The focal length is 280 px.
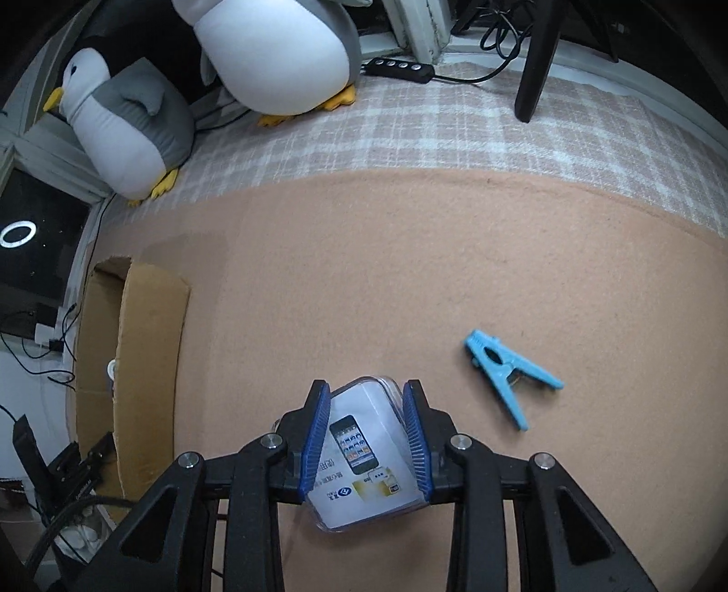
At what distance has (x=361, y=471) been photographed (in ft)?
0.341

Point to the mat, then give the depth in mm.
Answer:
(409,273), 152 mm

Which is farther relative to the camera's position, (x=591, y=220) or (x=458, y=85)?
(x=458, y=85)

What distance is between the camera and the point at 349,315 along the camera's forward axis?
15.9 cm

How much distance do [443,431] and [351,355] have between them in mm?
81

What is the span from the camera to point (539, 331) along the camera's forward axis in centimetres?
12.4

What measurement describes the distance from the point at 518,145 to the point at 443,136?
0.176ft

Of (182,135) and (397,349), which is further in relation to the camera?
(182,135)

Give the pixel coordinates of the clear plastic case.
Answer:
(364,455)

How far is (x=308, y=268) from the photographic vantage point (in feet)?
0.569

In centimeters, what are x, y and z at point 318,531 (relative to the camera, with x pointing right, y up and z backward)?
(-3.0, -13.8, -14.0)

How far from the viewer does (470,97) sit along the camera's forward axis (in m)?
0.161

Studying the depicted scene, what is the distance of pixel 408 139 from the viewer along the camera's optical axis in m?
0.172

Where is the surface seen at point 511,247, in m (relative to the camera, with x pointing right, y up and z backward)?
(0.080, 0.038, -0.136)

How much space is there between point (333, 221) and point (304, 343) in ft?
0.261

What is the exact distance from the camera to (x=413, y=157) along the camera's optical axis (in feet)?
0.550

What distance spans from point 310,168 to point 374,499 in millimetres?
217

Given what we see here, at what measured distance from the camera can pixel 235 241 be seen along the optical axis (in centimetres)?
20.2

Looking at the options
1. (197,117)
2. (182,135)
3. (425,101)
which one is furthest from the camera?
(197,117)
